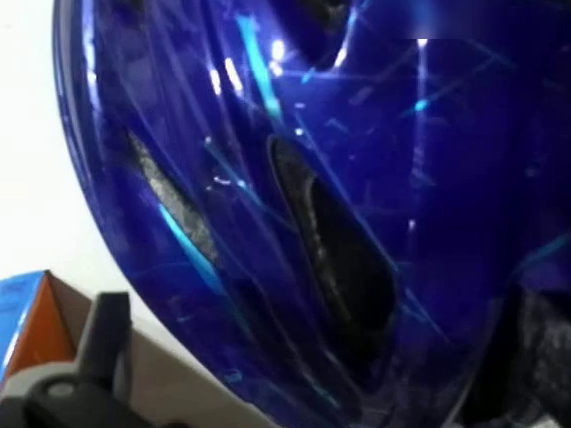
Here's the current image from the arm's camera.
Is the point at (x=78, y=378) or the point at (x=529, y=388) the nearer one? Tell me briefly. The point at (x=78, y=378) is closest.
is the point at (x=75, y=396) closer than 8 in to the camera Yes
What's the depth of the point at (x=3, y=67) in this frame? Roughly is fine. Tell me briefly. The camera is 13 in from the point at (x=3, y=67).
